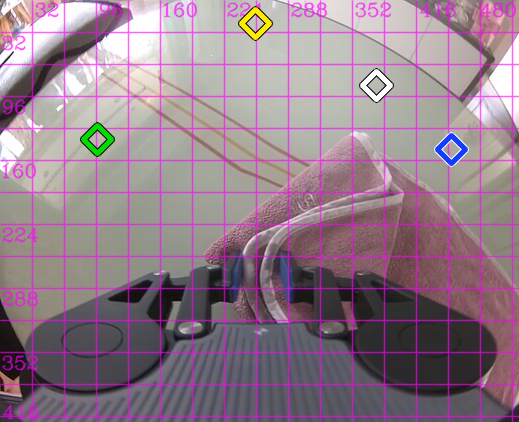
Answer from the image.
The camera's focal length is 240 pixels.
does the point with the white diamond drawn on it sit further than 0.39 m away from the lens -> no
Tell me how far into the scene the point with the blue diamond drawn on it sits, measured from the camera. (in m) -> 0.23
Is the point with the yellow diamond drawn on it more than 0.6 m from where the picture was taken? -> no
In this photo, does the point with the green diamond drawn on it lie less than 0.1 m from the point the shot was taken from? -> no
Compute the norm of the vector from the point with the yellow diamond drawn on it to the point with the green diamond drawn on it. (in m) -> 0.28
